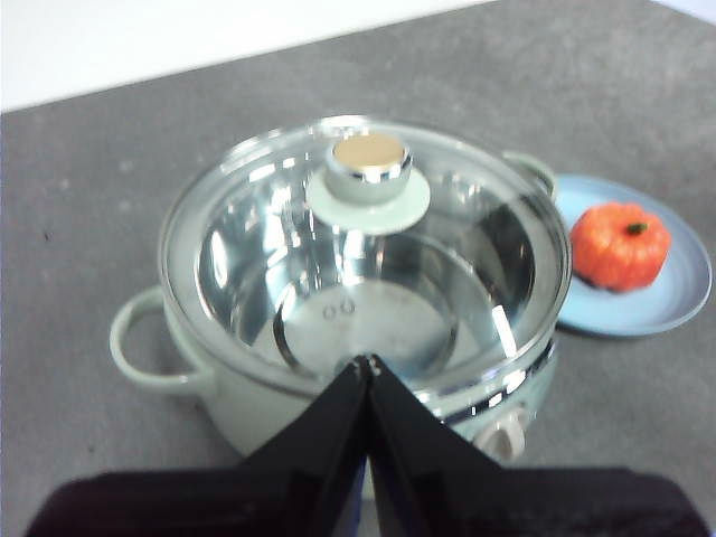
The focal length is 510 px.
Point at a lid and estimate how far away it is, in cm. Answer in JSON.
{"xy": [441, 274], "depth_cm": 42.1}
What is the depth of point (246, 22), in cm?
75.9
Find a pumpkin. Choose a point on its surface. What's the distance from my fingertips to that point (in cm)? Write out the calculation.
Where the fingertips would meet: at (366, 371), depth: about 13.3 cm
Pumpkin: at (620, 241), depth: about 42.4 cm
Ahead = object depth - fingertip depth = 42.4 - 13.3 = 29.1 cm
Right of the fingertips: about 21.1 cm
Down from the fingertips: about -5.0 cm
Straight-line distance = sqrt(ahead^2 + right^2 + down^2) = sqrt(29.1^2 + 21.1^2 + (-5.0)^2) = 36.3 cm
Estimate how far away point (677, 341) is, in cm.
42.4
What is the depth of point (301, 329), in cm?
39.8
